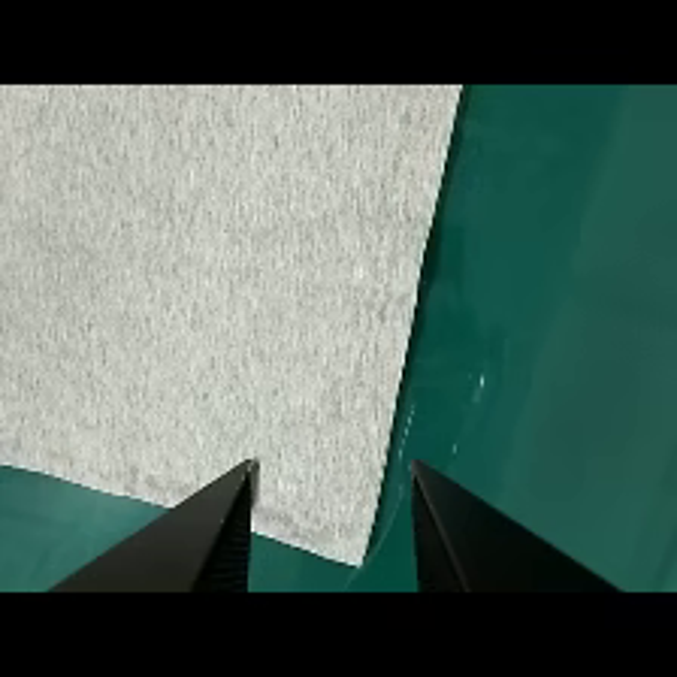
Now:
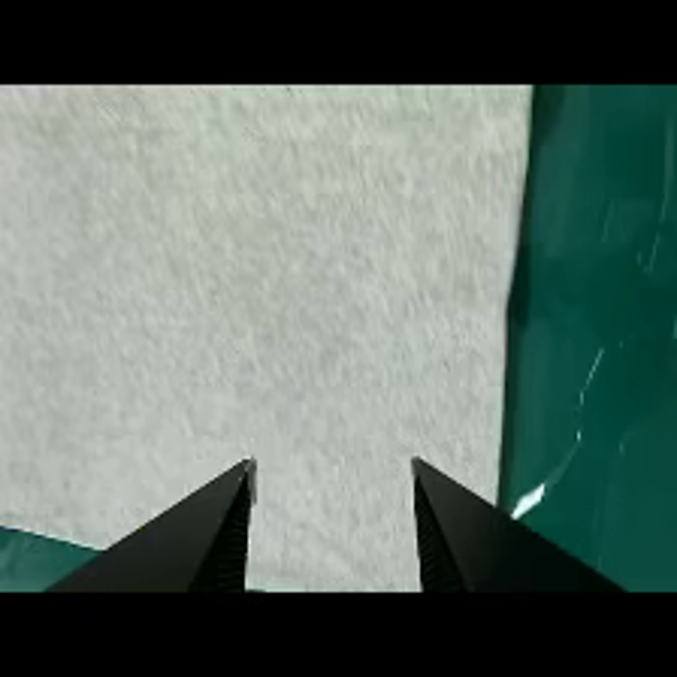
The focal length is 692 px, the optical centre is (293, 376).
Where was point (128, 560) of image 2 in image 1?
on the gripper
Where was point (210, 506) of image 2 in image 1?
on the gripper
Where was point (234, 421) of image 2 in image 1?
[233, 433]
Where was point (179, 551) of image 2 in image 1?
on the gripper
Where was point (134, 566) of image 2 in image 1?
on the gripper
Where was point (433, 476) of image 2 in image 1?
on the gripper
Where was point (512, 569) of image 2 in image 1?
on the gripper
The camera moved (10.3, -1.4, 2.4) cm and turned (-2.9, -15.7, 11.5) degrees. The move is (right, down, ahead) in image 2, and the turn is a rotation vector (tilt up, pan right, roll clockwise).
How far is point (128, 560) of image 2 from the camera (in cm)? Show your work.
In image 1: it moves with the camera, so can't triangulate
Depth ≈ 11.2 cm
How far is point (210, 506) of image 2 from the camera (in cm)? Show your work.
In image 1: it moves with the camera, so can't triangulate
Depth ≈ 13.6 cm
